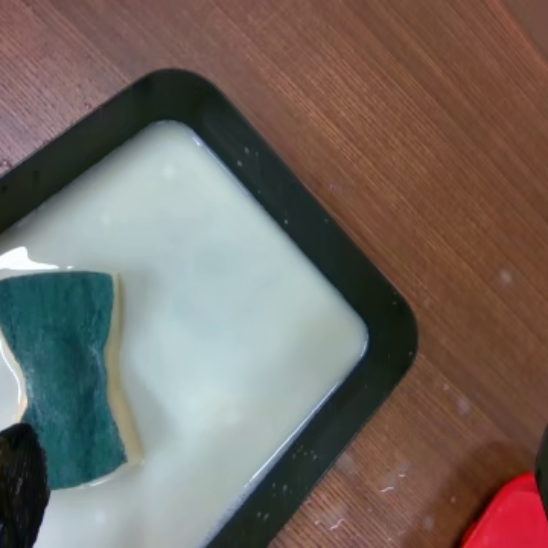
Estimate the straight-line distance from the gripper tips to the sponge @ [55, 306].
5.7 in
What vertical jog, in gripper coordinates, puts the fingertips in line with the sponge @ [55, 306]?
down: 1.1 in
